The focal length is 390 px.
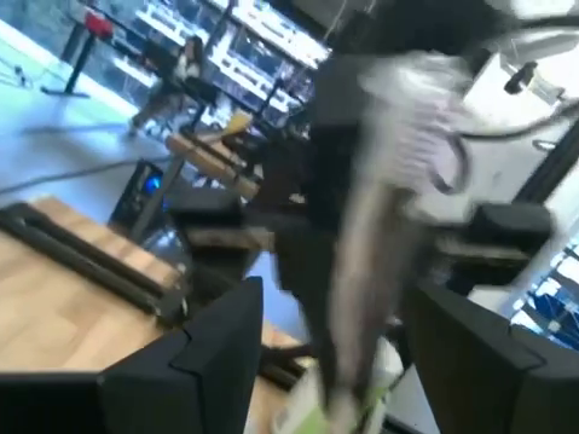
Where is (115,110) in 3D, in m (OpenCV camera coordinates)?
(-1.881, -1.150, 4.285)

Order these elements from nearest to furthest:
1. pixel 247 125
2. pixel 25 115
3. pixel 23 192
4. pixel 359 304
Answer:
pixel 359 304 → pixel 247 125 → pixel 23 192 → pixel 25 115

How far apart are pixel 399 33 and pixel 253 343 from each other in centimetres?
17.1

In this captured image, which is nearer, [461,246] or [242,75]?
[461,246]

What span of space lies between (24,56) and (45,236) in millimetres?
4705

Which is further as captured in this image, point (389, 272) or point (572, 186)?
point (572, 186)

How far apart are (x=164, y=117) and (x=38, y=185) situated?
187.4 centimetres

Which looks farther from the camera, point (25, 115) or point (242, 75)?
point (242, 75)

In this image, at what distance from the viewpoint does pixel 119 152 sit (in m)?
3.768

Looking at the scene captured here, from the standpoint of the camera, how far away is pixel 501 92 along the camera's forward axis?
13.690ft

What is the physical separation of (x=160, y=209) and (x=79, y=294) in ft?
5.159

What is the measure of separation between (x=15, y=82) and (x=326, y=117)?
182.44 inches

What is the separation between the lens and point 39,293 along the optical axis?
0.599 metres

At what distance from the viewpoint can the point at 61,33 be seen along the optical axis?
13.935 ft

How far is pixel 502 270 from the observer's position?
0.193 meters

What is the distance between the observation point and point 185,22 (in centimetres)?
405.9

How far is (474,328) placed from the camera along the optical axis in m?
0.072

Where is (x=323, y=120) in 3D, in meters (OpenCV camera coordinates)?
(0.013, -0.037, 0.151)

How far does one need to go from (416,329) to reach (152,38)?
15.262ft

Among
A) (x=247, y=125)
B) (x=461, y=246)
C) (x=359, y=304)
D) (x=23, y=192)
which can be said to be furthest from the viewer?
(x=23, y=192)

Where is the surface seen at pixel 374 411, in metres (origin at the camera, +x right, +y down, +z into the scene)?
(0.151, 0.348, 0.688)

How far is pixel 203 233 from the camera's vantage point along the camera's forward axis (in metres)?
0.199

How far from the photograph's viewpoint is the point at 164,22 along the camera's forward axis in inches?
160.31
